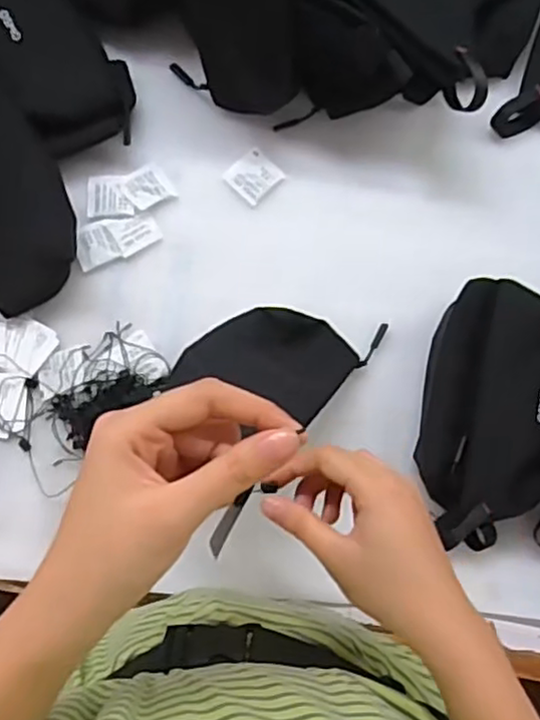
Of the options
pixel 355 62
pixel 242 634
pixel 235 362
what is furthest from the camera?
pixel 355 62

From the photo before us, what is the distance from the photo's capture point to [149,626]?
1.389 feet

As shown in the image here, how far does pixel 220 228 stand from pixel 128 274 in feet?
0.292

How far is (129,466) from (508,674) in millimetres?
231

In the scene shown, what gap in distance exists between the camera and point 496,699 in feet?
1.068

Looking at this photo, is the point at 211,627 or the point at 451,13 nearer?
the point at 211,627

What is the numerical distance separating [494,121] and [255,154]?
0.216 m

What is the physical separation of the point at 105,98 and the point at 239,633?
0.452m

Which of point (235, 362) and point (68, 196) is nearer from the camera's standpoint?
point (235, 362)

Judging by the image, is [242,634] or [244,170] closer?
[242,634]

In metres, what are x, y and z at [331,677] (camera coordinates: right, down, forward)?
(0.033, 0.171, 0.344)

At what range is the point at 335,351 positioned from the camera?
1.823 feet

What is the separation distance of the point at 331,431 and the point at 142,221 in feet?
0.811

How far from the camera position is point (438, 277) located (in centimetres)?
58.6

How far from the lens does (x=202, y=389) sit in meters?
0.279

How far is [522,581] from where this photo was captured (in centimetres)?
52.3

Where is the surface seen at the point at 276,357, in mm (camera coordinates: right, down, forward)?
(6, -1, 525)

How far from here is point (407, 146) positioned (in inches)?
24.06

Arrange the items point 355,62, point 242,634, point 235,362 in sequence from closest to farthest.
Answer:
point 242,634 → point 235,362 → point 355,62

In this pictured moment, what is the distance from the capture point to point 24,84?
0.586 m

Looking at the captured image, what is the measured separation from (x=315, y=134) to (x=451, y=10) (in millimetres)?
148

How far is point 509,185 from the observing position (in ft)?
1.997

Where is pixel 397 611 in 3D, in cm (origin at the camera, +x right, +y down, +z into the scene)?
(6.8, 13.4, 34.0)
